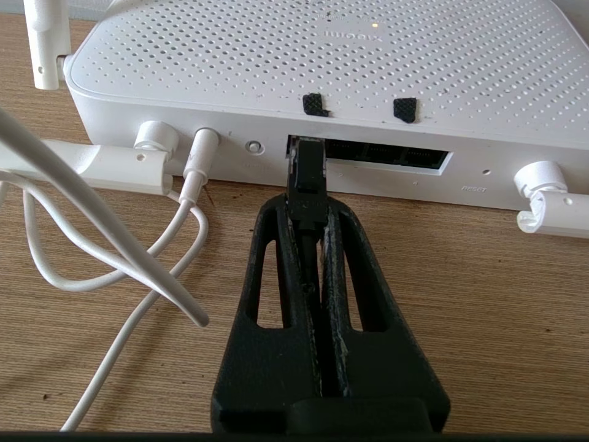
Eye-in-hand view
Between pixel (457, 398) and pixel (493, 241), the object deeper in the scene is pixel (493, 241).
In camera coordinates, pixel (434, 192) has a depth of 14.7 centimetres.
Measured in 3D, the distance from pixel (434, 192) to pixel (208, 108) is 8.4 centimetres.
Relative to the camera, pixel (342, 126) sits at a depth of 12.5 centimetres.
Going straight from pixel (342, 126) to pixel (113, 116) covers 7.2 centimetres.
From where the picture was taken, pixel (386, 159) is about 13.8 centimetres away.
